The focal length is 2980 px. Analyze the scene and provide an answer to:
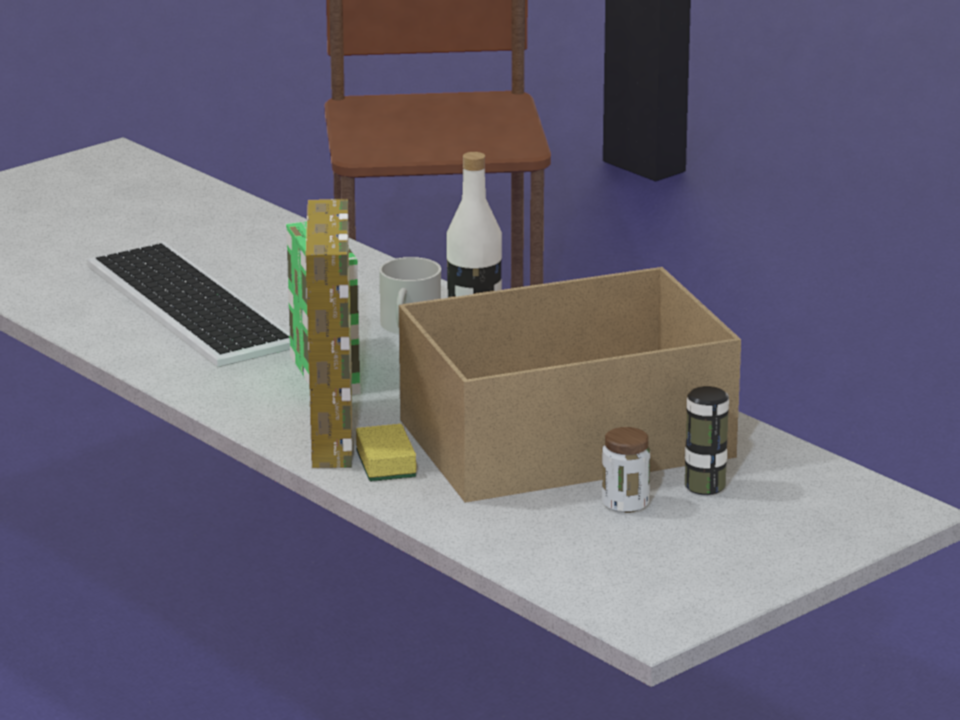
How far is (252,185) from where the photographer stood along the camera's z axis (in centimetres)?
709.2

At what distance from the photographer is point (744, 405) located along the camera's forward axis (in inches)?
235.14

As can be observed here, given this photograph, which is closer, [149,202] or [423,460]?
[423,460]

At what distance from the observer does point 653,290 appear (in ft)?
13.39

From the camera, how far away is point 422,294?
4.27m

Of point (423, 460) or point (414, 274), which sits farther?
point (414, 274)

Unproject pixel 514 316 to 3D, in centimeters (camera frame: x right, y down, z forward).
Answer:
(4.7, -5.9, 402.3)

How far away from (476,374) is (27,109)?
148.93 inches

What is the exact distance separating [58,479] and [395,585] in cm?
77.6

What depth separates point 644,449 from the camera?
3754mm

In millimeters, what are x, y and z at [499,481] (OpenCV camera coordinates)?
(25, 155, 3815)

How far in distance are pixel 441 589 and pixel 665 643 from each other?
182.3 cm

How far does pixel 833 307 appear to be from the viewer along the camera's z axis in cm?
642.1

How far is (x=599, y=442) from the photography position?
12.610 feet

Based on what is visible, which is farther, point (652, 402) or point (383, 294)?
point (383, 294)

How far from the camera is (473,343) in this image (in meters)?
4.02

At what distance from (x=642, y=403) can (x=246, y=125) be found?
3.77 meters
